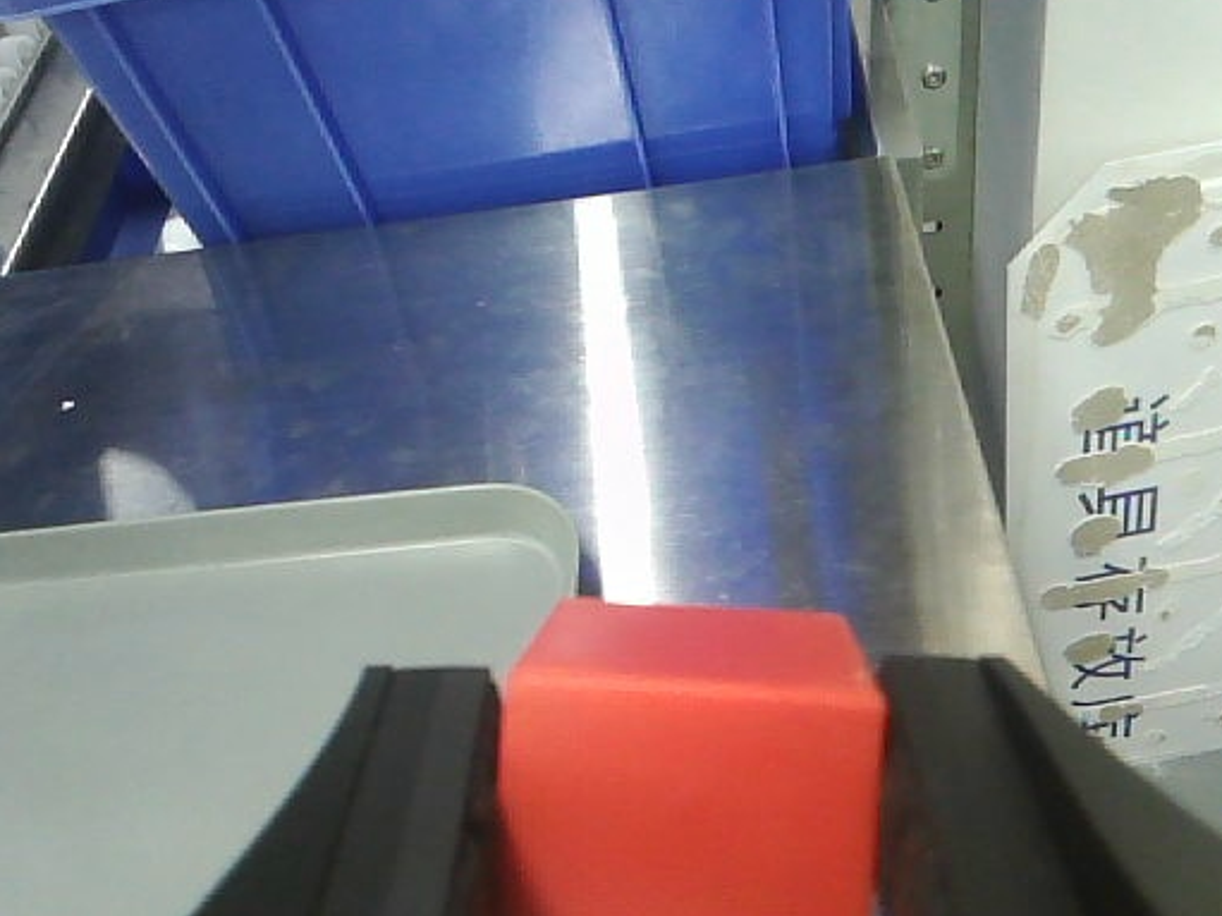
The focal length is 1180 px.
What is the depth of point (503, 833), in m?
0.102
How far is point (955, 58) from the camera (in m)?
0.665
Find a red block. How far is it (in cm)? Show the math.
Pixel: (689, 713)
Edge pixels: (502, 815), (877, 826)
Size in pixels = √((877 − 502)² + (826 − 815)²) = 375 px
True size ≈ 3.2 cm
Distance = focal length × true size / size in pixels = 1180 × 3.2 / 375 = 10.1 cm
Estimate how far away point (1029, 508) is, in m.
0.955
